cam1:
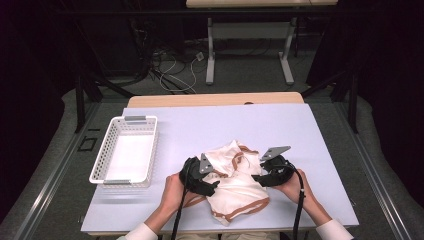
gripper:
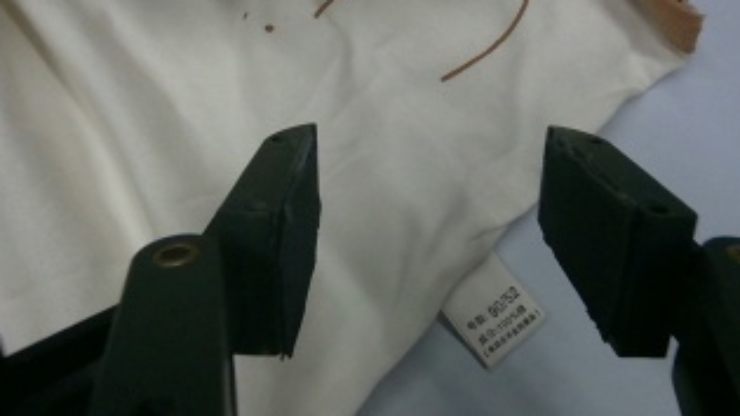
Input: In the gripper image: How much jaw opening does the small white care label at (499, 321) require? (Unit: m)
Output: 0.021 metres.
